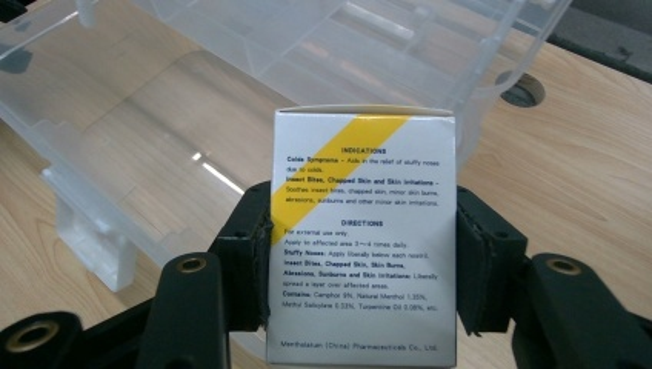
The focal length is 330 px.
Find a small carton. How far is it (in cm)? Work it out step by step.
Location: (363, 257)
Opposite edges: (273, 233), (454, 237)
Apparent size = sqrt((454 - 273)^2 + (237 - 233)^2) = 181 px
Actual size ≈ 4.6 cm
Depth = focal length * actual size / apparent size = 330 * 4.6 / 181 = 8.4 cm
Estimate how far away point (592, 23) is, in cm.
123.7
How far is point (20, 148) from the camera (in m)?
0.317
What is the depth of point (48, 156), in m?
0.194
